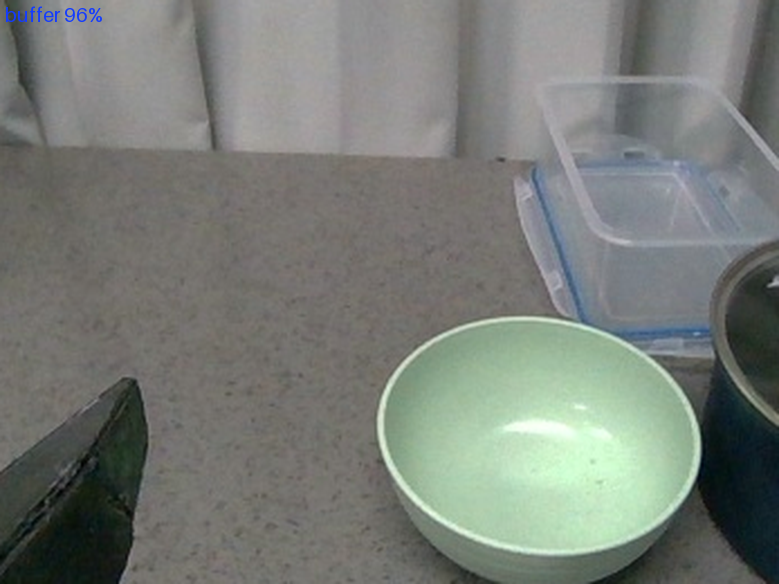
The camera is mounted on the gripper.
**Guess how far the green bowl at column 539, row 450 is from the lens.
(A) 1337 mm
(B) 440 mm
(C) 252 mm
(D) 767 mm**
B

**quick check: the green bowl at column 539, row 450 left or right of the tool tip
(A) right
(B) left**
A

